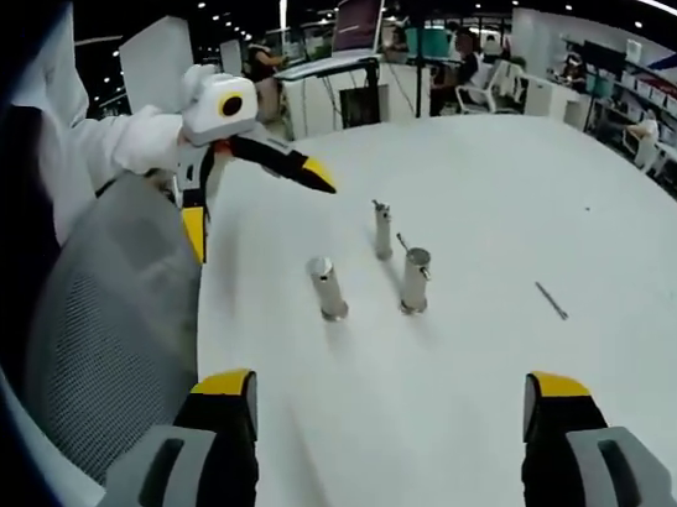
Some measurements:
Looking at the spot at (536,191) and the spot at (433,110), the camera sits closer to the spot at (536,191).
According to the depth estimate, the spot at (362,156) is 469 millimetres from the camera.
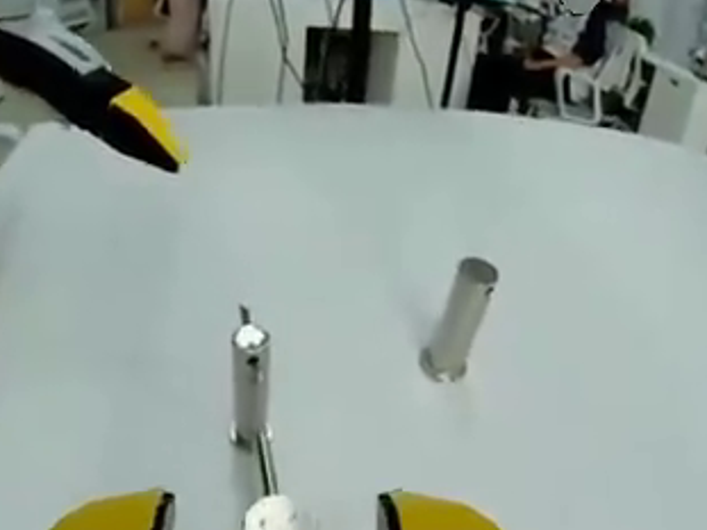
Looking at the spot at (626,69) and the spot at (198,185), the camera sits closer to the spot at (198,185).
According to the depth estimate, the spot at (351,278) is 302 millimetres from the camera.
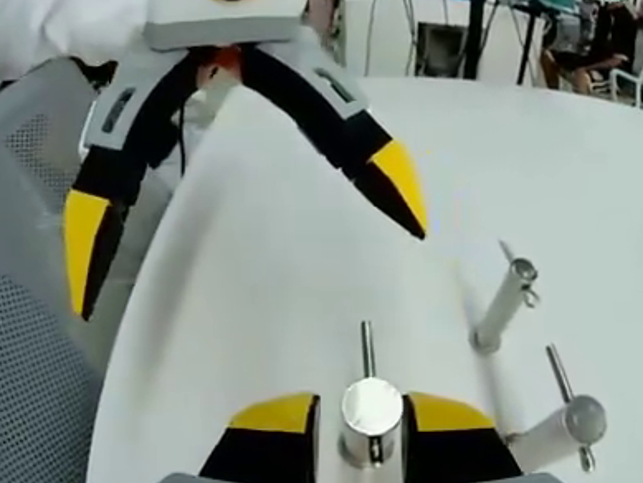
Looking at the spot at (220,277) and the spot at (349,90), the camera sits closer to the spot at (349,90).
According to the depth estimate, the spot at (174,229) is 262 millimetres from the camera.
